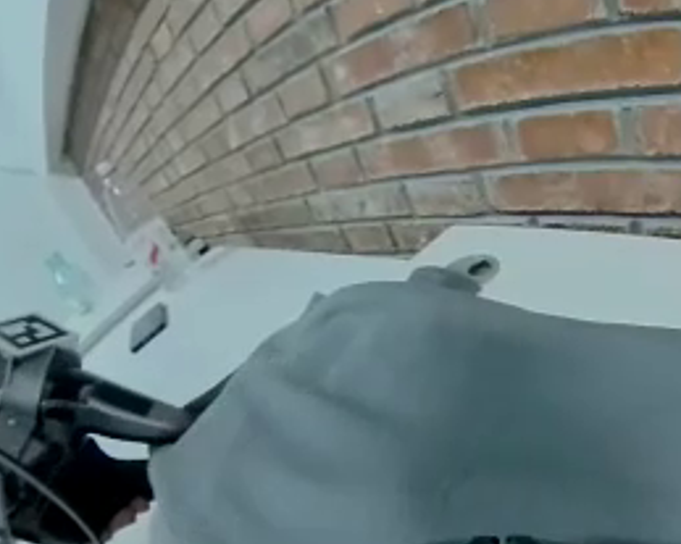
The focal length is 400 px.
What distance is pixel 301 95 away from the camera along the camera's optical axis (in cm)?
59.3

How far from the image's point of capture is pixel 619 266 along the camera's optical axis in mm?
263

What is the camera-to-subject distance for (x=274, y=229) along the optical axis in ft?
2.98

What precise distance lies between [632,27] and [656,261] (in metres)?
0.19

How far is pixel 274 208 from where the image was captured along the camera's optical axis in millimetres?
847

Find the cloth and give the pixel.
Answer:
(637,442)

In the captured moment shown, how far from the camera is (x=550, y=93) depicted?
0.32m

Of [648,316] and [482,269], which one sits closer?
[648,316]

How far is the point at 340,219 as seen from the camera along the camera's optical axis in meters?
0.70

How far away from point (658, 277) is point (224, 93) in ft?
2.44

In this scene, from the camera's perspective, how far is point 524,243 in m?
0.36

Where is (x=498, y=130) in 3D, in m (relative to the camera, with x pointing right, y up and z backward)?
(0.152, 0.153, -0.387)

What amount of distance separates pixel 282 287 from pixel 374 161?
222 mm

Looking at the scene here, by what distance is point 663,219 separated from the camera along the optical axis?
290mm

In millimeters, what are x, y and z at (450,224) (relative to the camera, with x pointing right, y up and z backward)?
(141, 65, -516)

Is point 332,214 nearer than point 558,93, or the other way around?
point 558,93

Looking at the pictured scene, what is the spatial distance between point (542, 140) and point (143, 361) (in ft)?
2.22

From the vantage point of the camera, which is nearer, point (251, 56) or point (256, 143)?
point (251, 56)
